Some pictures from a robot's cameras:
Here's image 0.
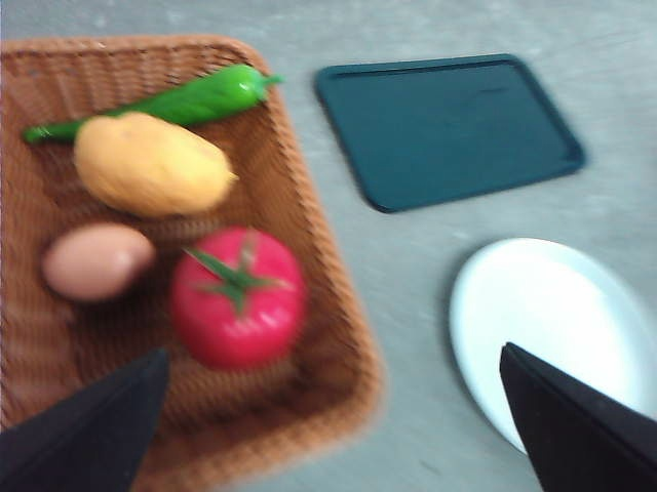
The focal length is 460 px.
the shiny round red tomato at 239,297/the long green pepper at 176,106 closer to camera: The shiny round red tomato
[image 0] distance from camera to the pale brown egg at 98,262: 0.272 m
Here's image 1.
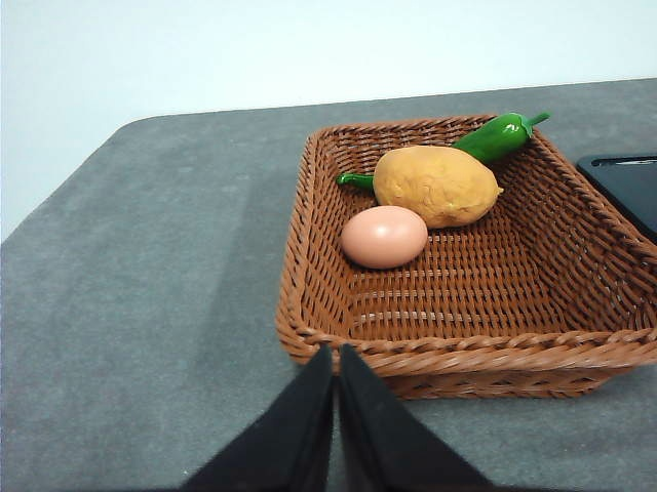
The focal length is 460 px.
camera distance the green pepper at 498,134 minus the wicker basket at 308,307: 0.137 m
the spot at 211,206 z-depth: 0.444 m
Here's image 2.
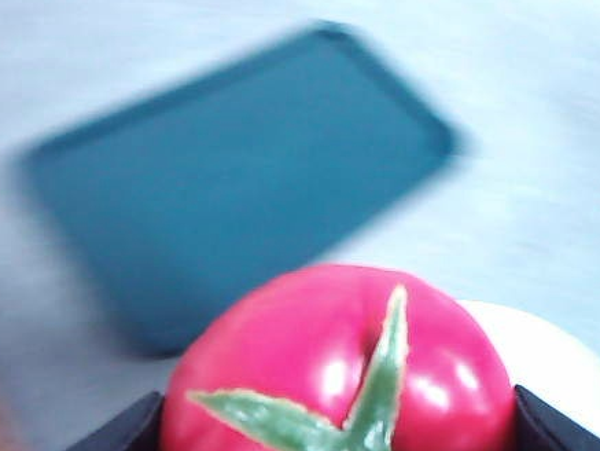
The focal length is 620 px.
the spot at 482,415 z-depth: 0.108 m
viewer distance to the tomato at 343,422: 0.104 m
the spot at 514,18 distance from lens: 0.557 m
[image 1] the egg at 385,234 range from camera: 0.305 m
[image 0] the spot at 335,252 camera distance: 0.300 m
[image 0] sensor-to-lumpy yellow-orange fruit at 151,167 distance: 0.286 m
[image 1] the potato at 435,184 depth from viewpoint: 0.329 m
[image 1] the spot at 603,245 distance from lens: 0.269 m
